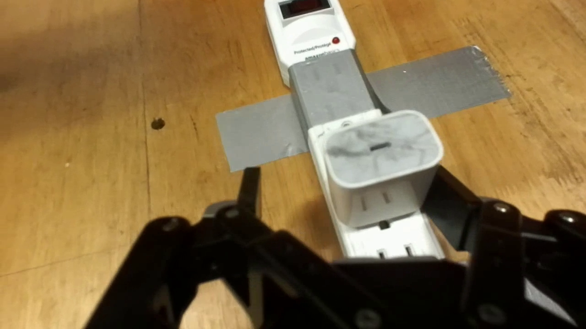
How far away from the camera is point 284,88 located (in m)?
0.236

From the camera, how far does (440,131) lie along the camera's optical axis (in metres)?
0.210

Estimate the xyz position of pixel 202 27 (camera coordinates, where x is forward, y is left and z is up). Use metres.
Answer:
(0.268, 0.073, 0.111)

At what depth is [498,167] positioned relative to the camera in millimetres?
195

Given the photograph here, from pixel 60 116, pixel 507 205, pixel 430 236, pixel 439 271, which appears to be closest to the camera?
pixel 439 271

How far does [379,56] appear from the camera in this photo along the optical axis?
24.0 cm

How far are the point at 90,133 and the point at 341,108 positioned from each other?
17.4 cm

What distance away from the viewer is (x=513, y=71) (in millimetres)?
225

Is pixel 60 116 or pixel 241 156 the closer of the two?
pixel 241 156

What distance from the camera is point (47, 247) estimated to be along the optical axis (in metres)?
0.202

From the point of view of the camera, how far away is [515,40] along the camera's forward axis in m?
0.235

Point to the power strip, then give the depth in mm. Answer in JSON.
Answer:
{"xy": [316, 34], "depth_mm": 215}

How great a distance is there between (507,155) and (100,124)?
26.5 cm

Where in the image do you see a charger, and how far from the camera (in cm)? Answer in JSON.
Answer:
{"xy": [382, 169], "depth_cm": 12.6}

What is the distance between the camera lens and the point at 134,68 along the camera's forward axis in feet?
0.841

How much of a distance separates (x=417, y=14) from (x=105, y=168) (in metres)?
0.248

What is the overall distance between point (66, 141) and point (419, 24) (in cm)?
26.6

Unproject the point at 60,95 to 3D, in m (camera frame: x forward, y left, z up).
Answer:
(0.251, 0.175, 0.053)

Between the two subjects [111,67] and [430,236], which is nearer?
[430,236]
